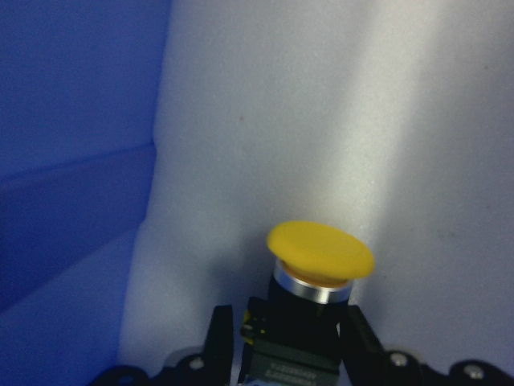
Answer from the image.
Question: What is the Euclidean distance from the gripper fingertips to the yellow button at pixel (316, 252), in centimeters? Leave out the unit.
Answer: 4.6

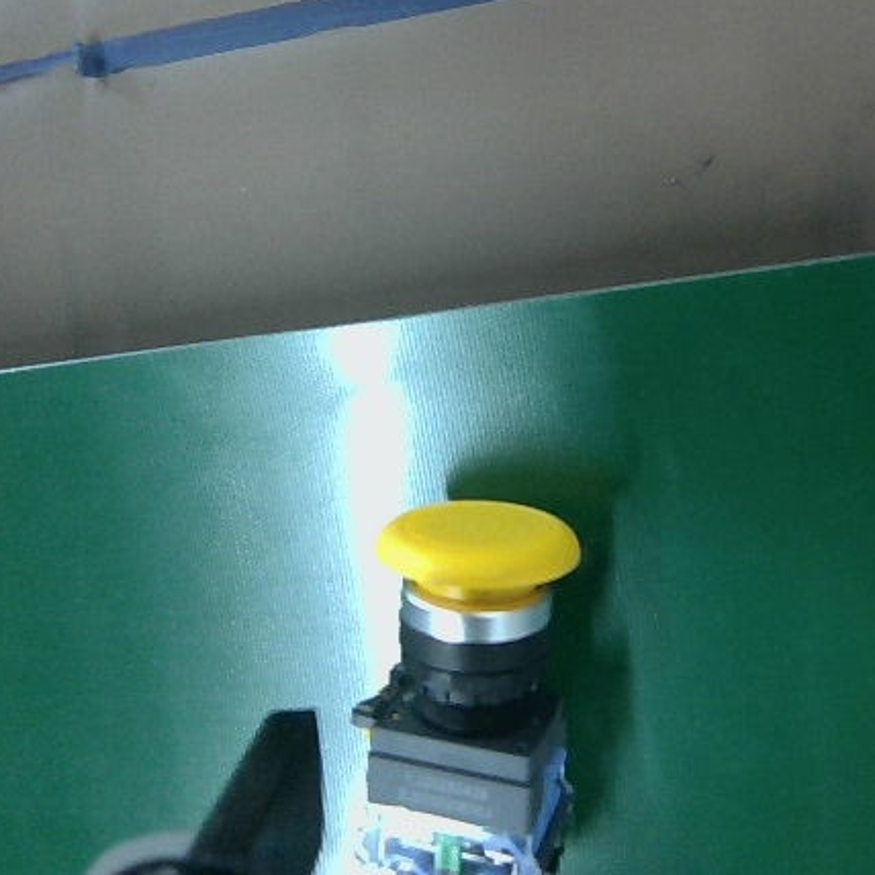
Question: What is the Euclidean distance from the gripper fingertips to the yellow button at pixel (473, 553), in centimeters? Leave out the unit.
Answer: 3.8

